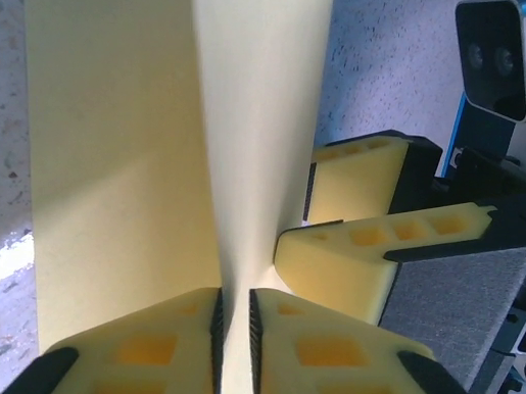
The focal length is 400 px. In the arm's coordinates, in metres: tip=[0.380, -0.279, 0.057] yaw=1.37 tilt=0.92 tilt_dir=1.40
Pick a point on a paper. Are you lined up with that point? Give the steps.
Paper: at (251, 70)
Going straight down, the gripper lands at: (116, 235)
Offset right in the image ≈ 0.053 m
Offset up in the image ≈ 0.041 m
Image right, in the arm's axes = (cos(yaw), sin(yaw)) = (cos(1.37), sin(1.37)) = (0.199, 0.980)
Image up, in the arm's axes = (-sin(yaw), cos(yaw)) = (-0.980, 0.199)
Move = offset right * image right + offset up * image up = 0.053 * (0.199, 0.980) + 0.041 * (-0.980, 0.199) = (-0.030, 0.060) m
Target = tip + move = (0.380, -0.279) + (-0.030, 0.060) = (0.350, -0.219) m
Length of the move = sqrt((-0.030)^2 + 0.060^2) = 0.067 m
Lined up (within 0.02 m)? 0.067 >= 0.02, so no
